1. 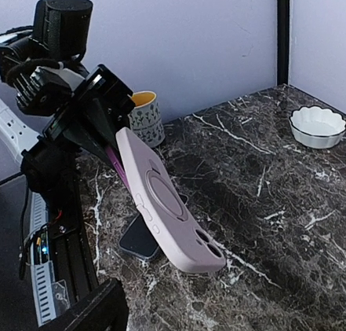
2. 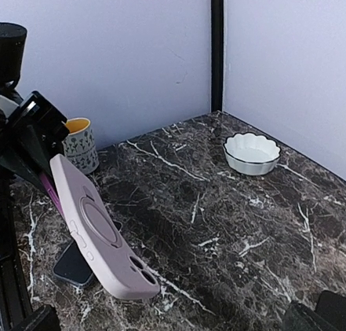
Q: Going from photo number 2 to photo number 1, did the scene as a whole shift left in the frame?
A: No.
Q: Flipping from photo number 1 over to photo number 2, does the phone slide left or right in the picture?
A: Left.
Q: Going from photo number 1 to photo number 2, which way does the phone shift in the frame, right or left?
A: Left.
